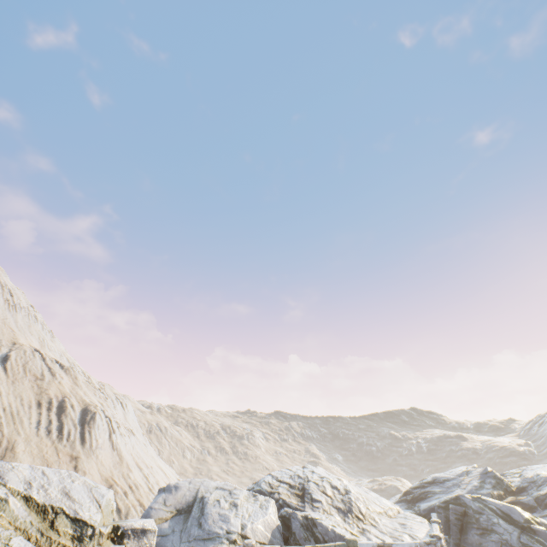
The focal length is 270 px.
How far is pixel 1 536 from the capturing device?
11188 mm

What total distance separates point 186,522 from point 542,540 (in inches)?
1080

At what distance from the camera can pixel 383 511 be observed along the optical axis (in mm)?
27562

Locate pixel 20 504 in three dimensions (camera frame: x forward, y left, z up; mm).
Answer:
(12969, 12016, -10963)

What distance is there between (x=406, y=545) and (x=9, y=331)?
64201mm

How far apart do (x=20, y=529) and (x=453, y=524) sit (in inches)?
1255

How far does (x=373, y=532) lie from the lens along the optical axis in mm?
21703

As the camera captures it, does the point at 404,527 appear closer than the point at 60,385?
Yes

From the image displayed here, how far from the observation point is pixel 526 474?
32.5 m

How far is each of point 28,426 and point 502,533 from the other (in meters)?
48.4

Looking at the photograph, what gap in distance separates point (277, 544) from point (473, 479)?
24922 mm

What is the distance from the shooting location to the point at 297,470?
30.2m

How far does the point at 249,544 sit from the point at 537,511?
29.9m

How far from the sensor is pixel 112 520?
1741 centimetres

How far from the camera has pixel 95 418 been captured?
38.6 metres

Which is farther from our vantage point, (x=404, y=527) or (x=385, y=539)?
(x=404, y=527)

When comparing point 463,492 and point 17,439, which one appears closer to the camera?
point 463,492

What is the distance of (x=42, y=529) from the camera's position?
1290 cm

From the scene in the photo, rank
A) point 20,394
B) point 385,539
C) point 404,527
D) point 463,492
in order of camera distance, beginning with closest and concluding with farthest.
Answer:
point 385,539
point 404,527
point 463,492
point 20,394

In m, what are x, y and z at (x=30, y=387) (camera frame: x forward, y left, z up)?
(38.53, 34.26, -16.07)

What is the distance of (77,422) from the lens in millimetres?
36438

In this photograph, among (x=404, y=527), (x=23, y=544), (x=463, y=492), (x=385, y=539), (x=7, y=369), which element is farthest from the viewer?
(x=7, y=369)

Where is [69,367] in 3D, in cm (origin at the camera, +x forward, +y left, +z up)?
(5025, 3745, -1719)
